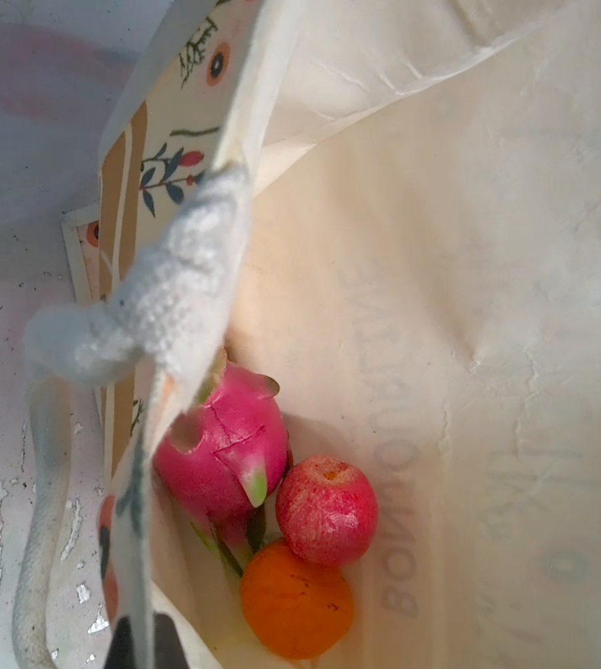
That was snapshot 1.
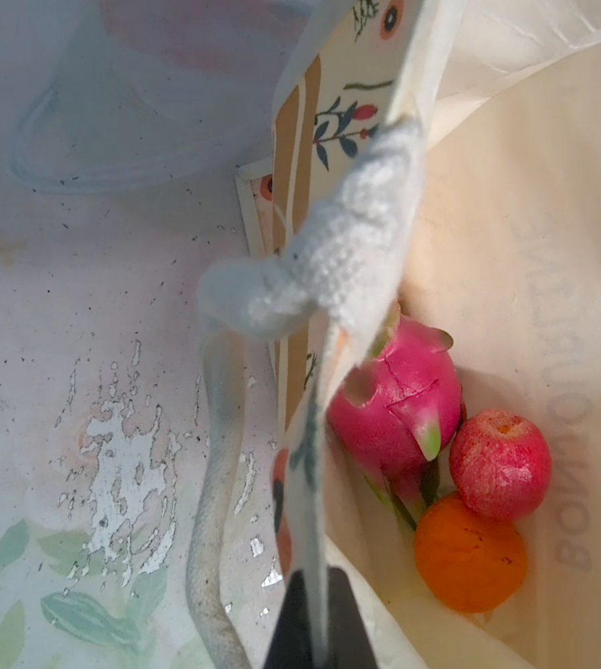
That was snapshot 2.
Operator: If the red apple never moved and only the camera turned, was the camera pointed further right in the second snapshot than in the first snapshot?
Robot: No.
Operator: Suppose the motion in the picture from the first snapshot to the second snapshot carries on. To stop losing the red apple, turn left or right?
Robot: Right.
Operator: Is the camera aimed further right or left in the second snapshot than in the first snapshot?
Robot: Left.
